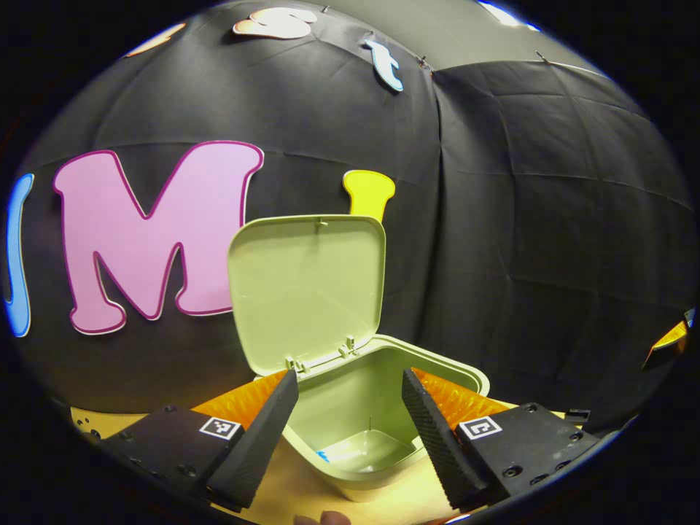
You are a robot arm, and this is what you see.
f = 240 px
1. Tell me which of the spot at (x=318, y=363) and the spot at (x=491, y=133) is more distant from the lens.
spot at (x=491, y=133)
2. Which is at a greater distance from the camera, the spot at (x=505, y=271) or the spot at (x=242, y=223)?
spot at (x=505, y=271)
3. Please give distance of the spot at (x=318, y=363) from the spot at (x=490, y=195). Use metres. Leave out the unit.
0.792
